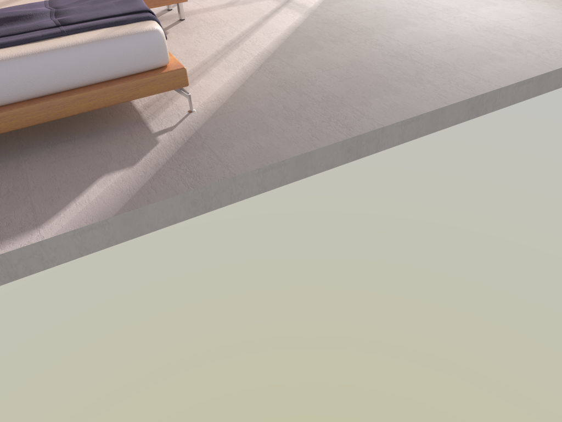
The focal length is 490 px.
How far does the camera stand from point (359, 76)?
3.59m

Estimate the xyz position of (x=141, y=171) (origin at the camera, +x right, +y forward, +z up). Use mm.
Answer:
(-778, 2722, 220)

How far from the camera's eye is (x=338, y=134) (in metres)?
2.93

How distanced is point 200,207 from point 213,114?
84 cm

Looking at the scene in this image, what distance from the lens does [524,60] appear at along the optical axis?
144 inches

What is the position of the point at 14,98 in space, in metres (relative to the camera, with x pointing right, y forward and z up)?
(-1.50, 2.74, 0.64)

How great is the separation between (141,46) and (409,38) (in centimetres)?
233

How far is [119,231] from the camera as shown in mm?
2481

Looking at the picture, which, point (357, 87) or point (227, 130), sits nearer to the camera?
point (227, 130)

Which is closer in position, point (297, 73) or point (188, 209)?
point (188, 209)

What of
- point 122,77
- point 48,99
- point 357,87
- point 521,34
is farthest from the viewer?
point 521,34

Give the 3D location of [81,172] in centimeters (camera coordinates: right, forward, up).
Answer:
(-113, 275, 22)

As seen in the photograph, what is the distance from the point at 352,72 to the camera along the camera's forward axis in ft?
12.0

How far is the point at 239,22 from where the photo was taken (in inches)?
184

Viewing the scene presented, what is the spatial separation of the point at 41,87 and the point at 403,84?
91.9 inches

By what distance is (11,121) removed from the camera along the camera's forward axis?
2756 millimetres

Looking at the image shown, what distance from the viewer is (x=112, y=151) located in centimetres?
291

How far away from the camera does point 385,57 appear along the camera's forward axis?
12.6 ft

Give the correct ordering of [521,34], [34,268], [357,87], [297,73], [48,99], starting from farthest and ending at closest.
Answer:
[521,34] > [297,73] > [357,87] > [48,99] > [34,268]

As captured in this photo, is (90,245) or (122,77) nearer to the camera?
(90,245)

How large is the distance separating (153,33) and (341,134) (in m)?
1.28

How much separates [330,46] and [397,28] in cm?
73

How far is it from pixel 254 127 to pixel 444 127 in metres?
1.28
